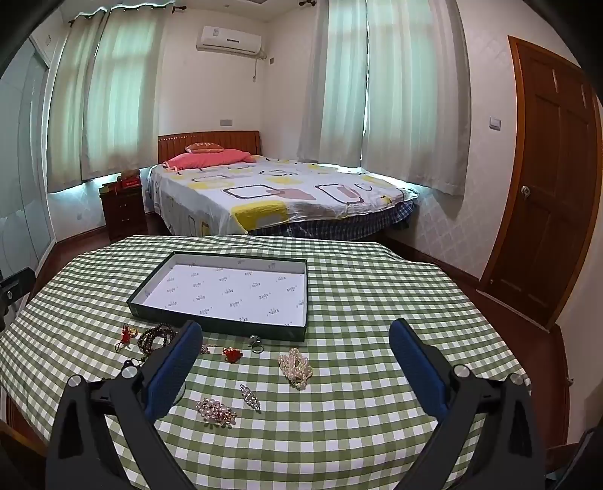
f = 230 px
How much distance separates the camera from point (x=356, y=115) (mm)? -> About 1640 millimetres
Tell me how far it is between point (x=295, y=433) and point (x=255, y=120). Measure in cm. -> About 328.8 centimetres
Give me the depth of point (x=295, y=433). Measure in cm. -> About 21.3 centimetres
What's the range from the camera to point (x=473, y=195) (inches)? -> About 47.6 inches
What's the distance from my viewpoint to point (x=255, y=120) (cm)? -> About 270.4 centimetres
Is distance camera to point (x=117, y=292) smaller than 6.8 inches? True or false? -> False
